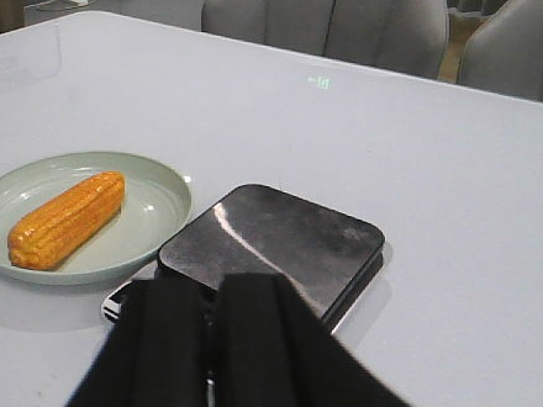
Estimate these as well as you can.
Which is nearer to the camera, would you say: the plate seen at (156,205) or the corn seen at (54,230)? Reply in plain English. That's the corn.
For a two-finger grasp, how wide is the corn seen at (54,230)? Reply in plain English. 4.5 centimeters, roughly.
